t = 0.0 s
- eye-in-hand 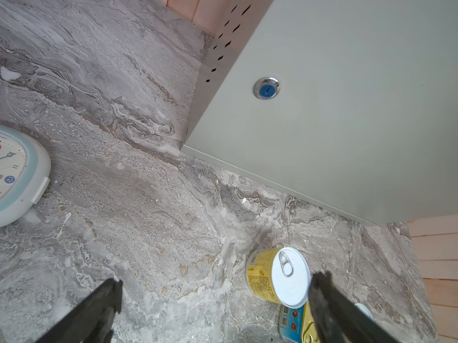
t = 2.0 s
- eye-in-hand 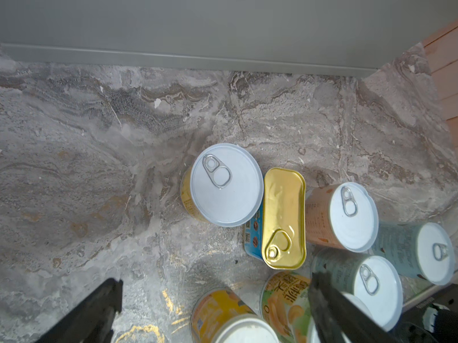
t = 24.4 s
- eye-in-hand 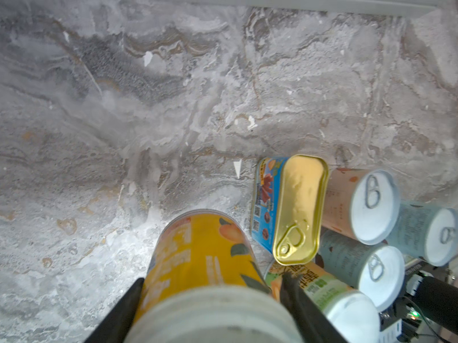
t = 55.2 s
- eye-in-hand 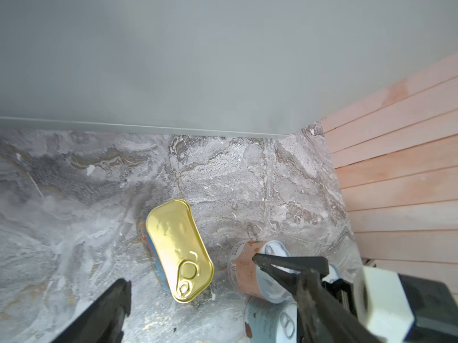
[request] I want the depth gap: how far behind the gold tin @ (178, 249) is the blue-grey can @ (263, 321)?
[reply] My estimate is 6.2 centimetres.
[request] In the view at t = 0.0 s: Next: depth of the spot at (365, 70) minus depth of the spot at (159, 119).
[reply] Just about -13.9 centimetres.
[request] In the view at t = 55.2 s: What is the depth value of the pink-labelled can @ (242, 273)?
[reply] That's 26.9 centimetres.
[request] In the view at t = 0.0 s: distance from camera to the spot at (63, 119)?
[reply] Looks like 25.0 centimetres.
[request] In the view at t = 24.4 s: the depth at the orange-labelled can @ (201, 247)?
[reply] About 8.3 centimetres from the camera.
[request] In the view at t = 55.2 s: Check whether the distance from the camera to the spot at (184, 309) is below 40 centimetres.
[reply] yes
